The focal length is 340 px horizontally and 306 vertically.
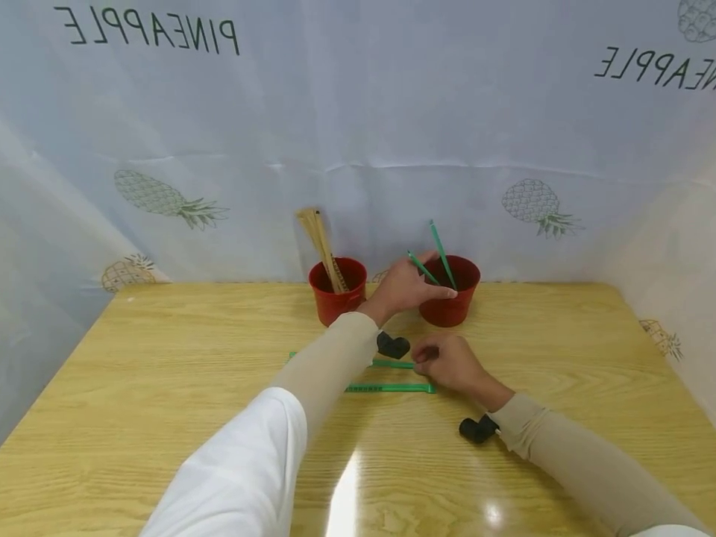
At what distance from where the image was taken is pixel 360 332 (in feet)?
1.39

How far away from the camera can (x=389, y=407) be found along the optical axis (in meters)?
0.52

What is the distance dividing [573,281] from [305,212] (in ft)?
1.84

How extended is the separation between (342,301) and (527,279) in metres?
0.41

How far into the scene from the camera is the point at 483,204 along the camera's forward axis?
1.887 ft

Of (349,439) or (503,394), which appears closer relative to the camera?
(503,394)

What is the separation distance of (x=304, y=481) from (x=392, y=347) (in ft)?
0.72

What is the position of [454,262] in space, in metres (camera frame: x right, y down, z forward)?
(0.171, -0.012, 0.596)

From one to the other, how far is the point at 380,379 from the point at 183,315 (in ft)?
1.26

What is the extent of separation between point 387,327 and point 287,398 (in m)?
0.33

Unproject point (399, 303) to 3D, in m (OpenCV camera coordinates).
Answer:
(0.058, 0.055, 0.480)

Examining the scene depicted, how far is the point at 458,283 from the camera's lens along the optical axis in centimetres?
60.5

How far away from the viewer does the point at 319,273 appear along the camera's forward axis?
599 mm

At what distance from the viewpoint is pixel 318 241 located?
22.92 inches

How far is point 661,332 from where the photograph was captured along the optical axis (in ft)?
1.79

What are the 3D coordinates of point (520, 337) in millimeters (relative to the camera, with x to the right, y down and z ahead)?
(296, 141, 594)

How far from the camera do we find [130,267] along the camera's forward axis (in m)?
0.70

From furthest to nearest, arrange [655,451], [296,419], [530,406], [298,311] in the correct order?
[298,311], [655,451], [530,406], [296,419]

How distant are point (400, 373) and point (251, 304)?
32.0cm

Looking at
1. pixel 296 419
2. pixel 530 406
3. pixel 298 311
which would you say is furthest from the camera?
pixel 298 311

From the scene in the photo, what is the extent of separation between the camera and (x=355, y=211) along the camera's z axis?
578mm

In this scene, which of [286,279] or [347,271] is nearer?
[347,271]

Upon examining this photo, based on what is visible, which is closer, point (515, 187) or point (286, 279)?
point (515, 187)
